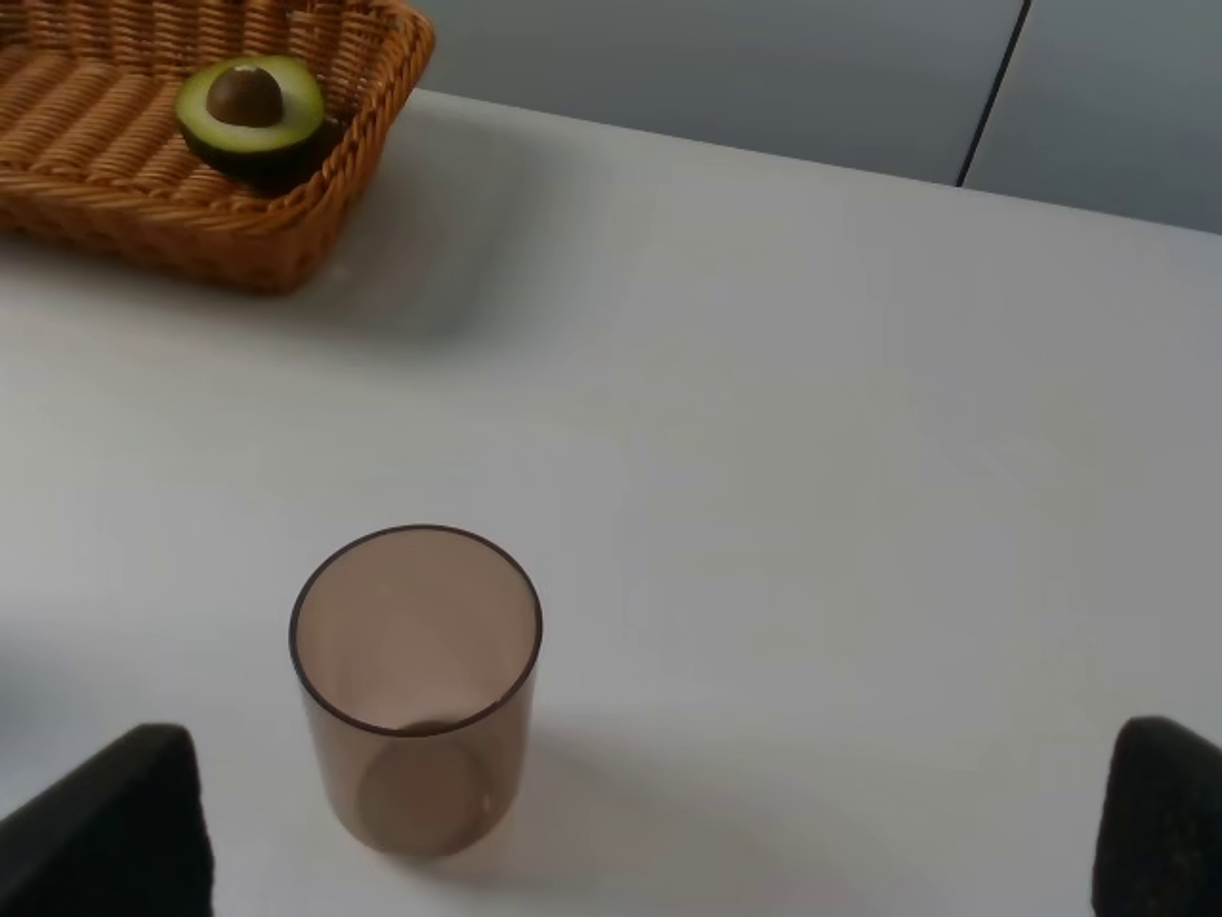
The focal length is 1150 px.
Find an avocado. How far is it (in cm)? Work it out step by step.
Pixel: (252, 113)
Edge pixels: (185, 140), (323, 108)
Apparent size = √((323 − 185)² + (140 − 108)²) = 142 px
Actual size ≈ 6.5 cm
Distance = focal length × actual size / apparent size = 1150 × 6.5 / 142 = 52.6 cm
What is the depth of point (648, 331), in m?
0.546
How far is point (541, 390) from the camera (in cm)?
51.2
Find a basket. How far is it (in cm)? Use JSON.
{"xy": [73, 195], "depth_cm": 47.5}
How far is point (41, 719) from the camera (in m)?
0.389
